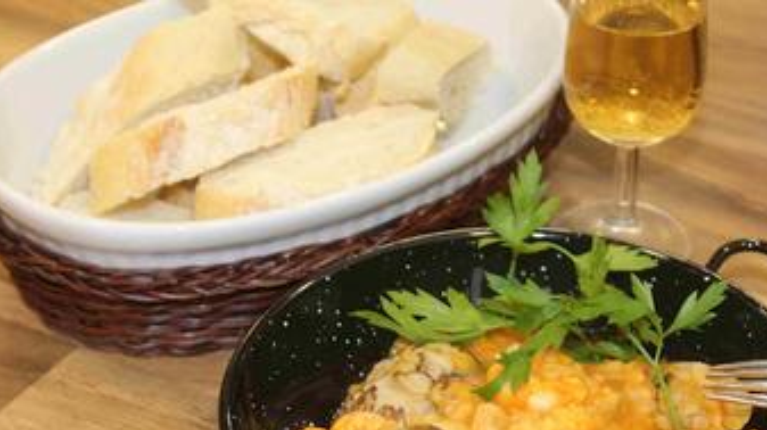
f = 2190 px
<question>If you measured straight from the parsley sprig at (545,308) to the point at (642,78) with a ruler, what would you get?</question>
<answer>They're about 6.2 in apart.</answer>
<question>I want to know how far the parsley sprig is from the camera.</question>
<answer>About 30.9 in.</answer>
<question>What depth would a depth sensor at the camera report for the point at (274,171)?</question>
<answer>Maybe 35.2 in.</answer>
<question>what depth is the point at (465,244) at</question>
<answer>32.9 in from the camera.</answer>
<question>Depth to the bread loaf piece at (319,162), please.</question>
<answer>Estimated at 35.4 in.</answer>
